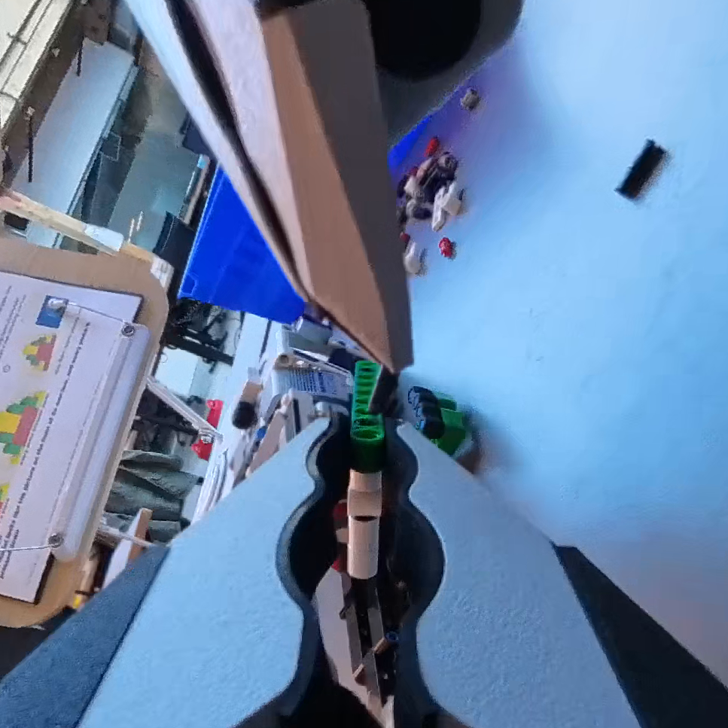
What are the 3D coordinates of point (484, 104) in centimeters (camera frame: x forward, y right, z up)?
(35.4, 6.3, 12.7)

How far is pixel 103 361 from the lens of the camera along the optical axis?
555 millimetres

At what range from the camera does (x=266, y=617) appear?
0.253 feet

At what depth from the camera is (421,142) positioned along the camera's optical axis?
0.431 metres

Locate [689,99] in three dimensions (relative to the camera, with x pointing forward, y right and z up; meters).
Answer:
(0.200, 0.096, 0.073)

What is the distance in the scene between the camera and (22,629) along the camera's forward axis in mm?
459

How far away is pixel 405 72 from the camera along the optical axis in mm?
115

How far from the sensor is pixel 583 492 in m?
0.167

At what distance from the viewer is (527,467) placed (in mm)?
193

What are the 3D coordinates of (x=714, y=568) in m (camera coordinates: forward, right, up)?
(0.122, 0.075, -0.045)

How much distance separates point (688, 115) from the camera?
198 mm

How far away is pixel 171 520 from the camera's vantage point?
3.569 m
